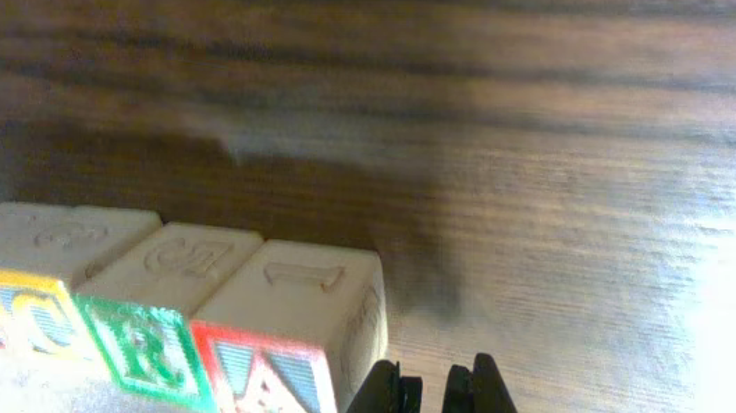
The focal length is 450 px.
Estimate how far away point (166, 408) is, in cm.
17.0
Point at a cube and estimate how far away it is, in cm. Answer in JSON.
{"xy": [24, 274], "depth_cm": 9.8}
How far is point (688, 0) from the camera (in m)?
0.07
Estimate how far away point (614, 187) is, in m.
0.08
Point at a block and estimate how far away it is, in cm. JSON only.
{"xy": [290, 326], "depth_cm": 8.6}
